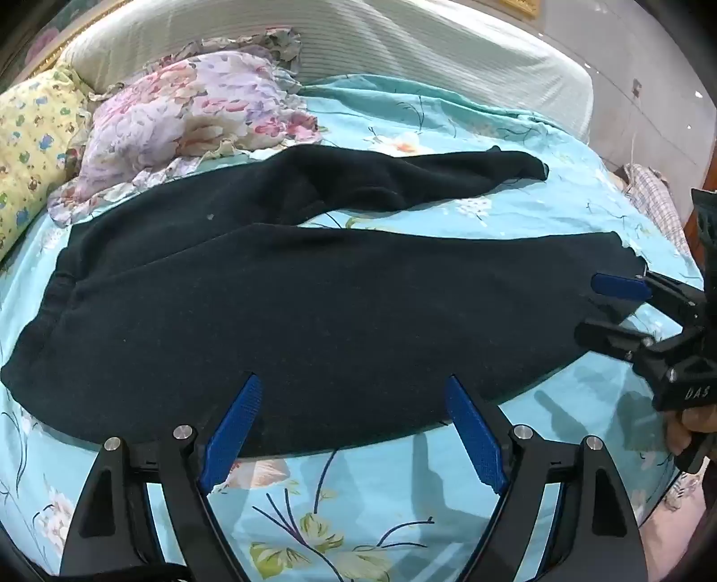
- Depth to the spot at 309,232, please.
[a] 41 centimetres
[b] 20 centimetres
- b
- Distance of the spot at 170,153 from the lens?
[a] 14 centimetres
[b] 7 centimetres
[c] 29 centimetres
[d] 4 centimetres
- c
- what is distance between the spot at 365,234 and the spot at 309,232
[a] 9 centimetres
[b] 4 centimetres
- b
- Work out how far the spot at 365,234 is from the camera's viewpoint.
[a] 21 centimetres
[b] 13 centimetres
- a
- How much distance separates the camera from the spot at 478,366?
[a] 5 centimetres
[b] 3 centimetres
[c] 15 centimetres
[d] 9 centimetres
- c
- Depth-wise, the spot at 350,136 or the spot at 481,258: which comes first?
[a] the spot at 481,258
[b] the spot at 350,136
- a
